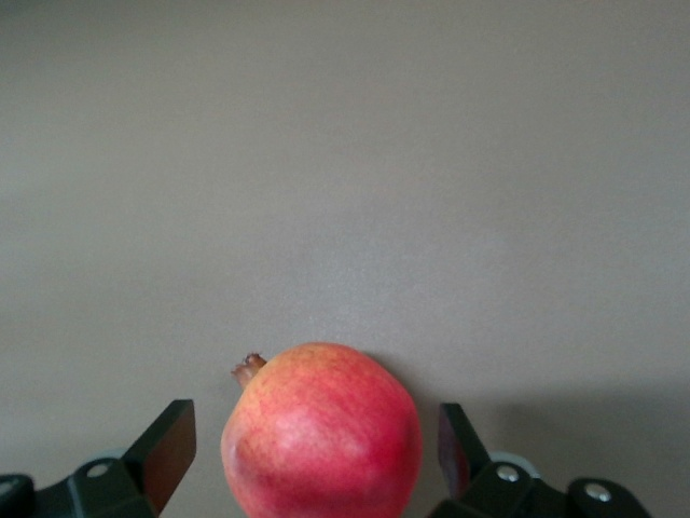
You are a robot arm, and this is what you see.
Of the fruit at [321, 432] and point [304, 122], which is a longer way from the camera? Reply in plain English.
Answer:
Ranking the fruit at [321, 432] and point [304, 122] by depth, the farther comes out as point [304, 122].
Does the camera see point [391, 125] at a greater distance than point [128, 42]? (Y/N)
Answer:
N
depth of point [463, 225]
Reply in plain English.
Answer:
The distance between the lens and point [463, 225] is 0.212 m.
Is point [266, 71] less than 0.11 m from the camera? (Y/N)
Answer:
N
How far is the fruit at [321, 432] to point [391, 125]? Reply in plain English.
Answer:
The real-world distance between the fruit at [321, 432] and point [391, 125] is approximately 0.166 m.
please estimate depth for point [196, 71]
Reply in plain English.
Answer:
Point [196, 71] appears at a camera distance of 0.278 m.
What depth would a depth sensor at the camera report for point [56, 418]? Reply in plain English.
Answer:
Along the camera's viewing axis, point [56, 418] is 0.248 m out.
